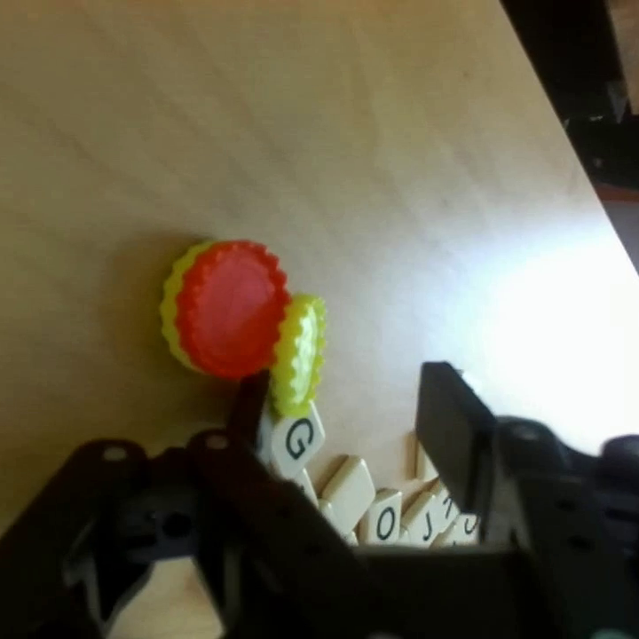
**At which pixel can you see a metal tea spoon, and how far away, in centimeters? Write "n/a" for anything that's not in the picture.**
n/a

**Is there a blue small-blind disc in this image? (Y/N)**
N

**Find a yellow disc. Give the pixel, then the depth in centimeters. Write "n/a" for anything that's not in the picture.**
(299,354), 14.8 cm

